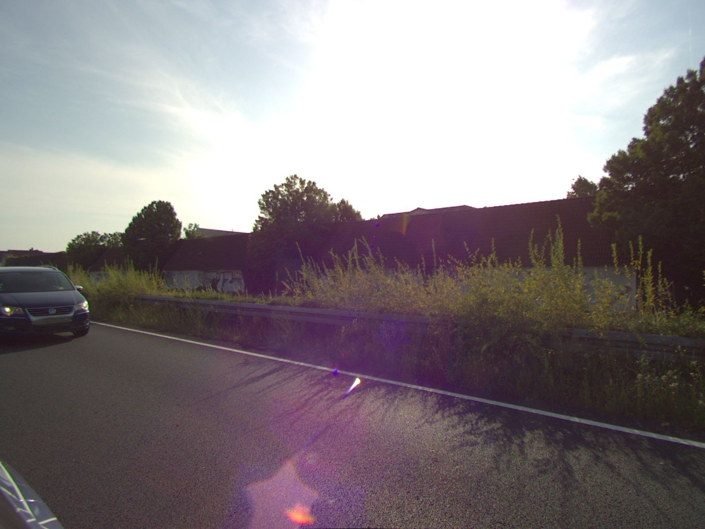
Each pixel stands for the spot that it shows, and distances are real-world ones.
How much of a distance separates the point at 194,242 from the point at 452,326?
185 feet

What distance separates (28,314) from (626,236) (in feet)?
71.6

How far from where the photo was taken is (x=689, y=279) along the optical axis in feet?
73.8

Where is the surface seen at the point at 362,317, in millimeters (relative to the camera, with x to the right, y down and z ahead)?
(184, 966, 8228)

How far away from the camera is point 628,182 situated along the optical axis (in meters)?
20.5

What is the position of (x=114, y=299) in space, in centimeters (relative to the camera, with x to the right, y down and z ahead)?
(-807, 114, 1509)

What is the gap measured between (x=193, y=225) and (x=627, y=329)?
65.4 meters

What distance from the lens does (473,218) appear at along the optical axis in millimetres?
30454

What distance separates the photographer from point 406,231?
111ft

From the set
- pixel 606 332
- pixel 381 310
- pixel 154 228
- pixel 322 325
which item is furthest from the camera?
pixel 154 228

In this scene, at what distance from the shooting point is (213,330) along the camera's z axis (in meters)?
10.8

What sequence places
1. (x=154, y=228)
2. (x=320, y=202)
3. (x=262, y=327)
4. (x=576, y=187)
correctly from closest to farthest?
(x=262, y=327) < (x=320, y=202) < (x=576, y=187) < (x=154, y=228)

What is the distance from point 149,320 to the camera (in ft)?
41.0

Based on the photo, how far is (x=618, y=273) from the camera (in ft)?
73.0

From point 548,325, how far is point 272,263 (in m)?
33.3

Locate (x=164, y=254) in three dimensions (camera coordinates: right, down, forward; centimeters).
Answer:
(-2524, -131, 5955)

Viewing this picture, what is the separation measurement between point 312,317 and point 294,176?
3256 centimetres

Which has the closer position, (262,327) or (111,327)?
(262,327)

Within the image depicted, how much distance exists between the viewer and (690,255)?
17846 millimetres

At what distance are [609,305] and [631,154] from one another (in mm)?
18048

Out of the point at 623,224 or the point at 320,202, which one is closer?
the point at 623,224

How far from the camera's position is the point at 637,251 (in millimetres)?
19224

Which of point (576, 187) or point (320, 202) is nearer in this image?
point (320, 202)
